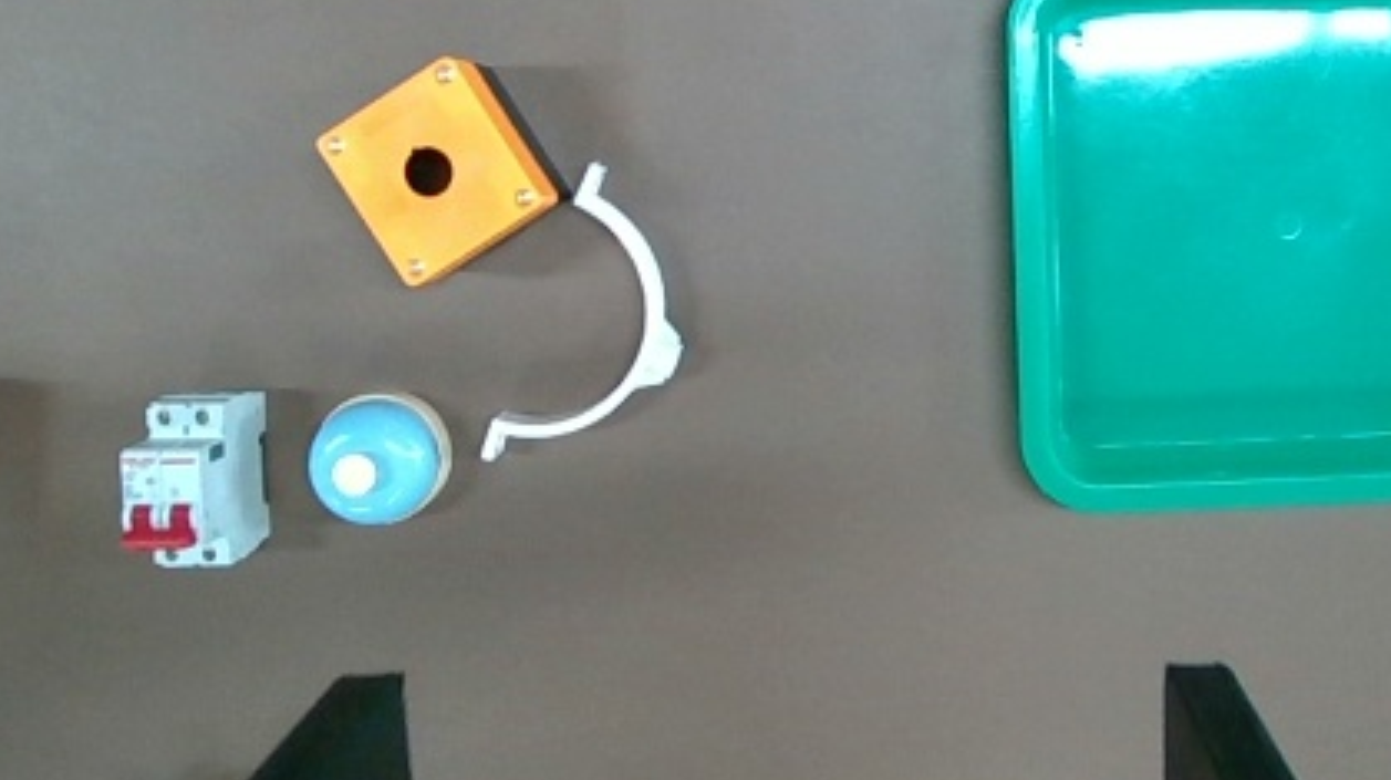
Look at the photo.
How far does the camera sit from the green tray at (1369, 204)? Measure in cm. 62.7cm.
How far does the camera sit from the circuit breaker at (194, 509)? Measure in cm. 56.9cm.
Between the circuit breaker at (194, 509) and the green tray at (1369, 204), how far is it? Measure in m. 0.566m.
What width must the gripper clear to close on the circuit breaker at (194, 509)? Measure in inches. 2.5in.
